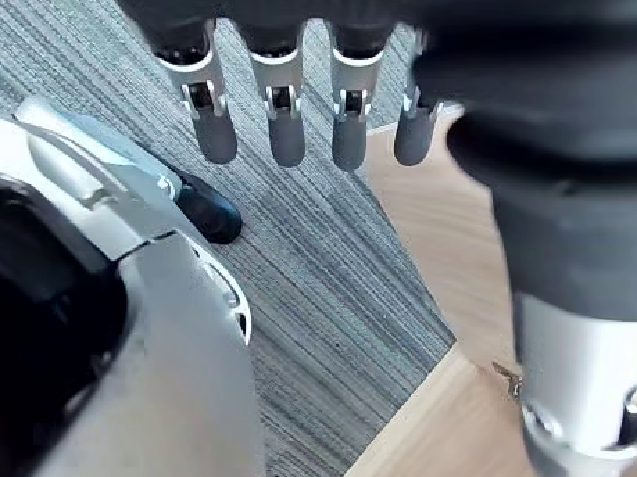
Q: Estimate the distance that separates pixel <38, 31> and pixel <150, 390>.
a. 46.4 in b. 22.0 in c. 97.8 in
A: b
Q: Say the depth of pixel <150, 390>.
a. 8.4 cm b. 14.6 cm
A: b
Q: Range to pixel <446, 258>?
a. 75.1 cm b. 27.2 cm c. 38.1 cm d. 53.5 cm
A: d
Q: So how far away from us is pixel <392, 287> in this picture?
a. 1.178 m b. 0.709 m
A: b
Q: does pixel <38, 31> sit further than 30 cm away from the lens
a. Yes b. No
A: a
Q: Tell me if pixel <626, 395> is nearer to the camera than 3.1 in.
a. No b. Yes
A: b
